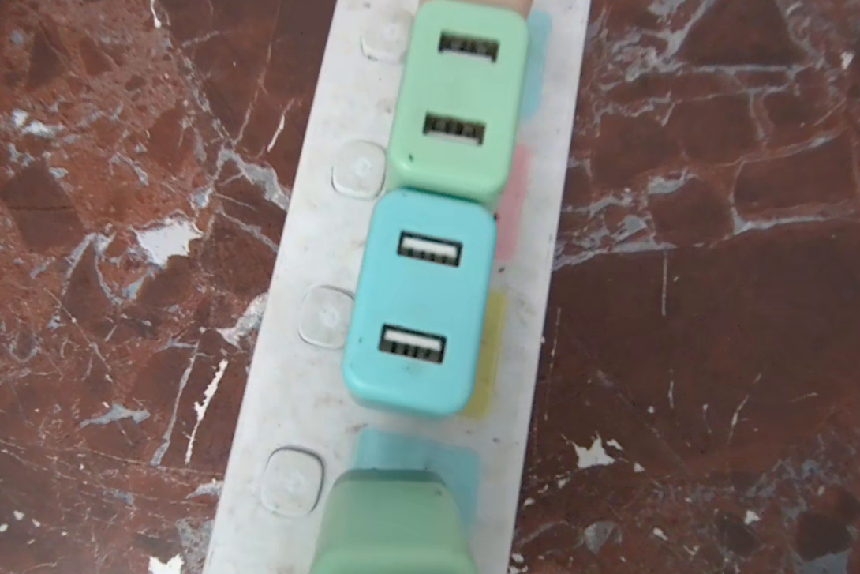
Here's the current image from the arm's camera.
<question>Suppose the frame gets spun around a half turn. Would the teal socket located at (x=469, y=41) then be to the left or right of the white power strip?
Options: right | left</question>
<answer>left</answer>
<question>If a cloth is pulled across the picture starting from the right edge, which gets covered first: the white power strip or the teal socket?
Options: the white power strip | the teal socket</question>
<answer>the teal socket</answer>
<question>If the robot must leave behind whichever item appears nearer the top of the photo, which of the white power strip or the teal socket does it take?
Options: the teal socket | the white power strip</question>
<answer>the white power strip</answer>
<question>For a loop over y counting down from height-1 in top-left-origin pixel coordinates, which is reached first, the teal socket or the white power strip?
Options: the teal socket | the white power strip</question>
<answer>the white power strip</answer>
